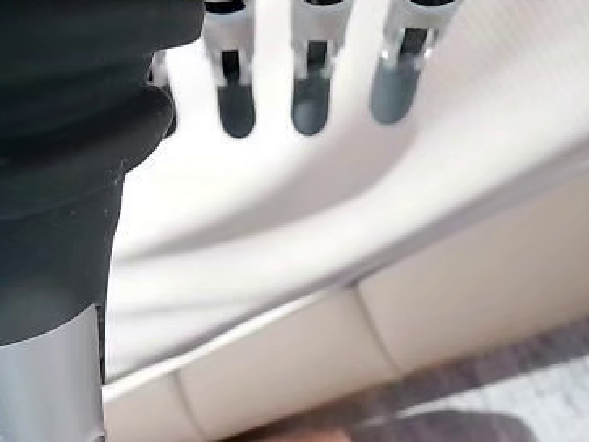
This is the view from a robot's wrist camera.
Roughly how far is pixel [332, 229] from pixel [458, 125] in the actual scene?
9.2 centimetres
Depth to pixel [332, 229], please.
32.0 centimetres
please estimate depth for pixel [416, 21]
14.0 centimetres
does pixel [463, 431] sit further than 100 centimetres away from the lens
no
